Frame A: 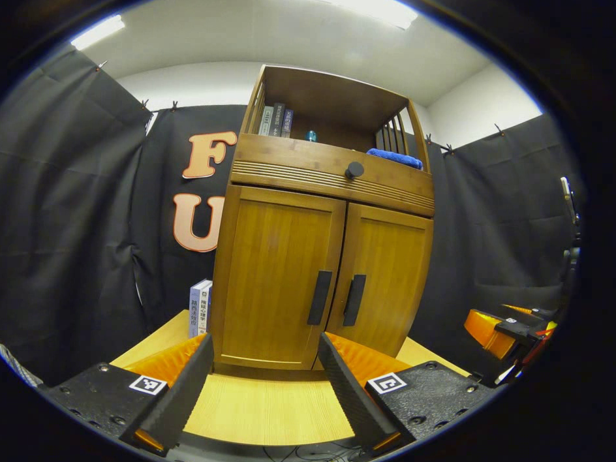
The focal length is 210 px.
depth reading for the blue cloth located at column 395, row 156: 568mm
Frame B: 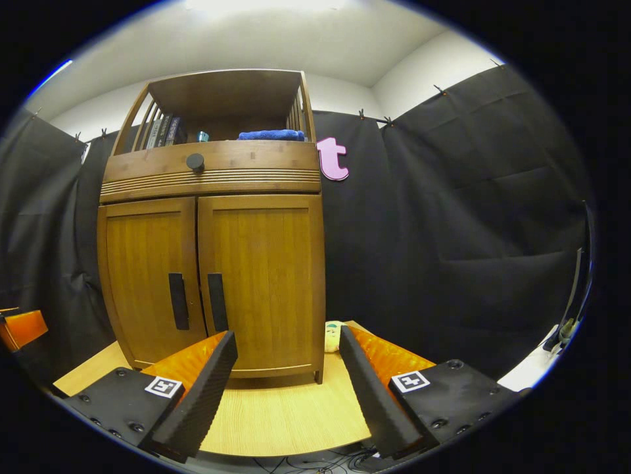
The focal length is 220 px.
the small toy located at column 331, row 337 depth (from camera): 746mm
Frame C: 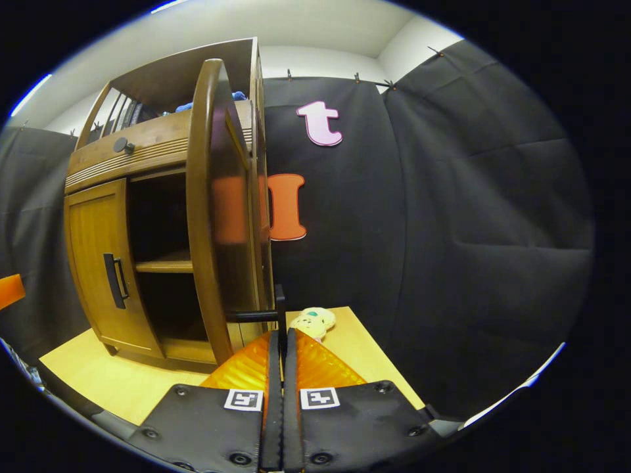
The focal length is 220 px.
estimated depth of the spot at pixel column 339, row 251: 997mm
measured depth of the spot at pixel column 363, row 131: 947mm
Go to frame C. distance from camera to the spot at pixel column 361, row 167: 965mm
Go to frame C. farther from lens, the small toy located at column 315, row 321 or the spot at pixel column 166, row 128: the small toy located at column 315, row 321
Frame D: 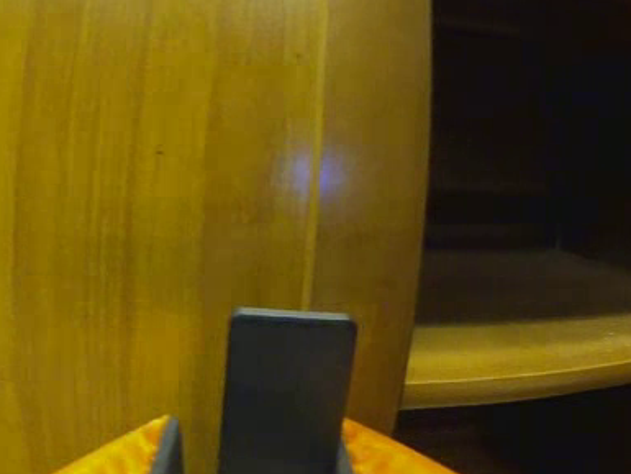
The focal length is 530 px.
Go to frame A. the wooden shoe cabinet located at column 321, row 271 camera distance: 443mm
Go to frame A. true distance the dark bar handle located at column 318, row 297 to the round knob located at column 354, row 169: 336mm
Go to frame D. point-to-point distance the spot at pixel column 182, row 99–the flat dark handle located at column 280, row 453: 113mm
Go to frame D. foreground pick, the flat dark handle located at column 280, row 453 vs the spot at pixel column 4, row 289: the flat dark handle located at column 280, row 453
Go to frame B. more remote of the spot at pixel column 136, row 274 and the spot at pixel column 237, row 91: the spot at pixel column 237, row 91
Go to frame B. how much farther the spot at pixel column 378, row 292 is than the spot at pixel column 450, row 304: 310mm
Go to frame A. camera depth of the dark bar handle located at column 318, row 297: 440mm
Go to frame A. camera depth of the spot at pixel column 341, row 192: 499mm
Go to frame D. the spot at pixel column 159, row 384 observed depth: 156mm
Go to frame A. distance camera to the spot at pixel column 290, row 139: 486mm
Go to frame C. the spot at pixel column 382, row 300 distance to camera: 1008mm
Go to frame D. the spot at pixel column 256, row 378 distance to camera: 120mm
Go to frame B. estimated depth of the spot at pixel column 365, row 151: 1194mm
